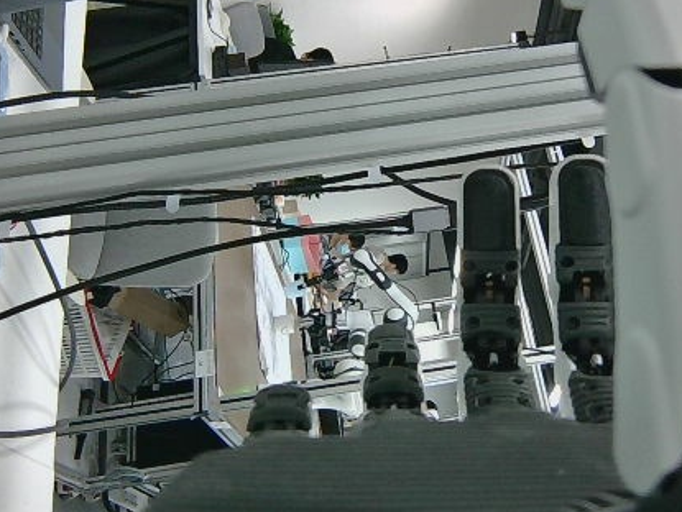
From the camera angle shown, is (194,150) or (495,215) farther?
(194,150)

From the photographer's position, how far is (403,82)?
48.7 centimetres

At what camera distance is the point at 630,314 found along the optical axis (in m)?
0.086

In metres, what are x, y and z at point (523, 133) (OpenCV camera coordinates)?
(0.117, -0.079, 0.478)

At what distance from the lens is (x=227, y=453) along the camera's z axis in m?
0.109

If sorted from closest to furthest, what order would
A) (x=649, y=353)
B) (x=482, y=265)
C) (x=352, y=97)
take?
(x=649, y=353) → (x=482, y=265) → (x=352, y=97)

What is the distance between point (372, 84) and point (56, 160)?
0.660 ft

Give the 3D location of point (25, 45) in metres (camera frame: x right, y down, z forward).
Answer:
(-0.471, -0.317, 1.176)

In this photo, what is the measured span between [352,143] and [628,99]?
1.294 feet

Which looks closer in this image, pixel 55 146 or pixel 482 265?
pixel 482 265

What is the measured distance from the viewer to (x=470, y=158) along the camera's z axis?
1.888 feet

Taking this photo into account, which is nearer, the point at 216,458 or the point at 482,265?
the point at 216,458

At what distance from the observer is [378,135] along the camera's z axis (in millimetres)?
479

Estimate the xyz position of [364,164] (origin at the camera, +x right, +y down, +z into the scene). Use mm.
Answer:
(15, -59, 491)

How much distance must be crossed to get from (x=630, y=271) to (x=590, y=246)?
128mm

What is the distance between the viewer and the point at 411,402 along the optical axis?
226 mm

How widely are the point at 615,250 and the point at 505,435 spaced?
3.6 centimetres

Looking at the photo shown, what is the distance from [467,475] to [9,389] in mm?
1029

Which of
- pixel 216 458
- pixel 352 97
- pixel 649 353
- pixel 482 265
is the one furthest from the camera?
pixel 352 97

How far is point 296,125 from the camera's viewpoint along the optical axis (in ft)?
1.579

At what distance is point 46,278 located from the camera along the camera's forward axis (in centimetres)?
117.8

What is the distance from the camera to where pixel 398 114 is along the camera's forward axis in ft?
1.569

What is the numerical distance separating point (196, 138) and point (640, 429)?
16.89 inches
